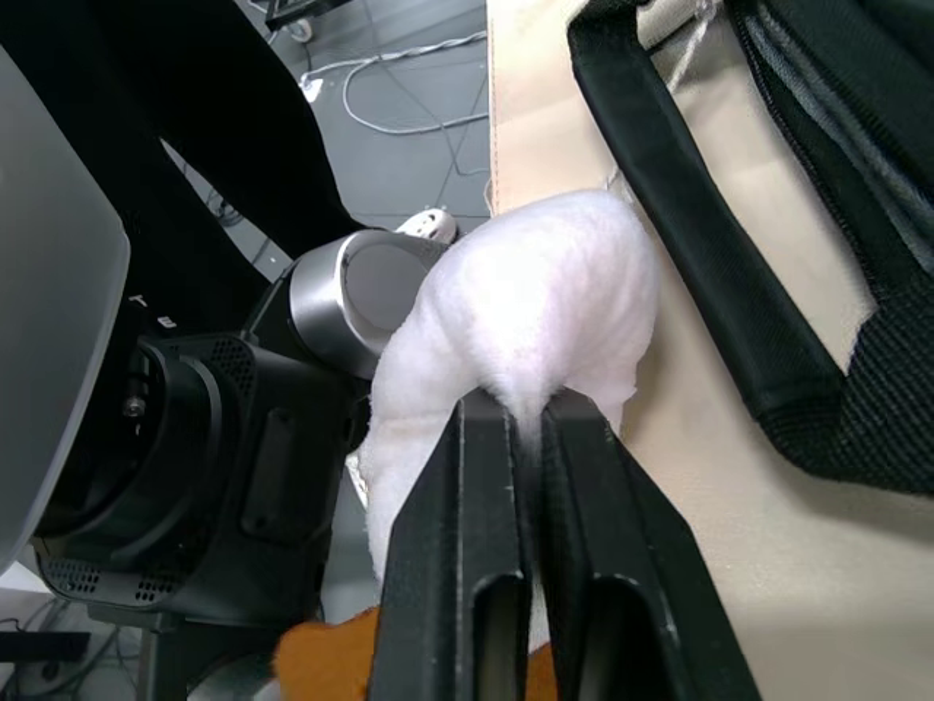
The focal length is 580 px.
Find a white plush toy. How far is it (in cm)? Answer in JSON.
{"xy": [536, 307], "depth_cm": 9.0}
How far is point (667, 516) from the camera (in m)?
0.067
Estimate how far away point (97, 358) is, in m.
0.167
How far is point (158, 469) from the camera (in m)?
0.195
